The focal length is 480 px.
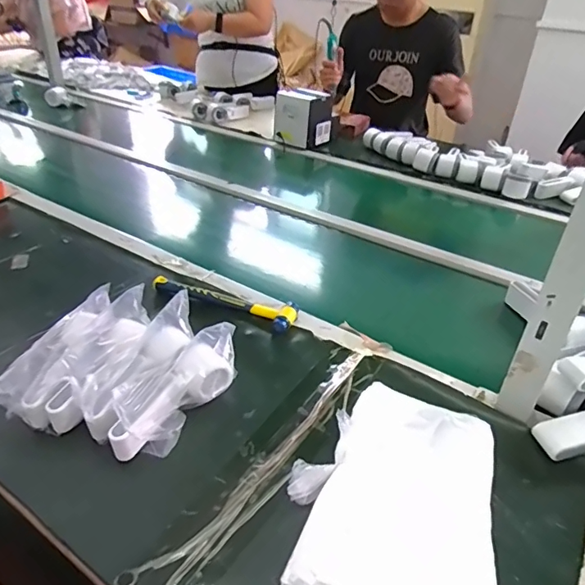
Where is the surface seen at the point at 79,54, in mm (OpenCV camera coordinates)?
(-1068, -1196, 2405)

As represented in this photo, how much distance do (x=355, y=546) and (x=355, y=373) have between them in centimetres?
25.0

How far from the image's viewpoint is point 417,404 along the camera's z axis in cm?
52.9

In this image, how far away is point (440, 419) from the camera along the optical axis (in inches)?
20.37

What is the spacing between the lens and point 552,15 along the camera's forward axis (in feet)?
6.774

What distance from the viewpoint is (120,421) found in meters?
0.511

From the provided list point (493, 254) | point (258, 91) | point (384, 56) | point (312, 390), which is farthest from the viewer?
point (258, 91)

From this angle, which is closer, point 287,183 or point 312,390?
point 312,390

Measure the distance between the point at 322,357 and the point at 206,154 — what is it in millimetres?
1679

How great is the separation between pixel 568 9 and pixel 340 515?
7.852ft

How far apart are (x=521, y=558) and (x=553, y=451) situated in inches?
5.10

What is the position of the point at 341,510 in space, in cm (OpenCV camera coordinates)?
(4.5, 20.0, 44.0)

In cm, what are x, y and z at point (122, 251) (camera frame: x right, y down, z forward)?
(-32.1, -7.6, 90.3)

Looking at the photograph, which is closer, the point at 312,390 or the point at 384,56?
the point at 312,390

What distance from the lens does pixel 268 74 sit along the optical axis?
6.386 ft

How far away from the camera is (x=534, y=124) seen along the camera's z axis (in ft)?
7.751

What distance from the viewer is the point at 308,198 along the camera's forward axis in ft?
5.060

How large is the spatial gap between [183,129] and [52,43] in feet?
2.057

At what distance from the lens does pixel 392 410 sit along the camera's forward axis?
52.0 cm

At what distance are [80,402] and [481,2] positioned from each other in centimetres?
253.6

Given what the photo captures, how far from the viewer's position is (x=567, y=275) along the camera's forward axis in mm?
478

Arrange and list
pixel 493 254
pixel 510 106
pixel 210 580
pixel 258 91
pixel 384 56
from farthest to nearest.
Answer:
pixel 510 106
pixel 258 91
pixel 384 56
pixel 493 254
pixel 210 580

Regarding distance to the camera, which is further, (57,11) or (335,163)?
(57,11)
